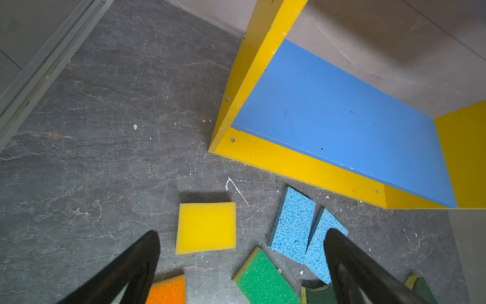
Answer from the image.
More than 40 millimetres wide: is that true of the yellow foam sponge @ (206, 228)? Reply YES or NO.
YES.
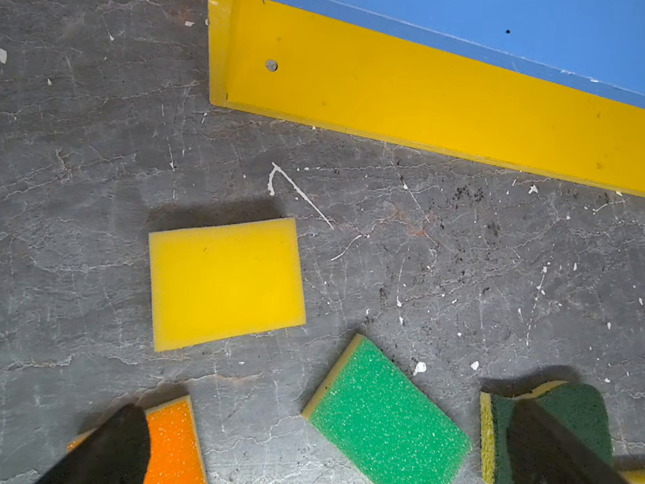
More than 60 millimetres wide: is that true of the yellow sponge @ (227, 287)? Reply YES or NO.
YES.
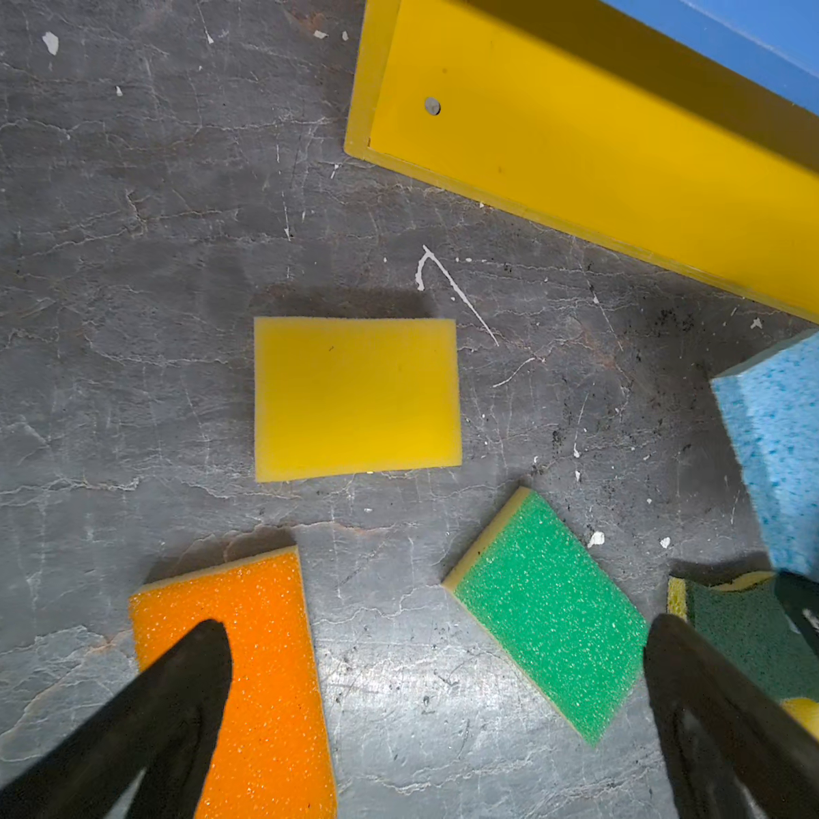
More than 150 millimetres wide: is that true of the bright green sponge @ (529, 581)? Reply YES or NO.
NO.
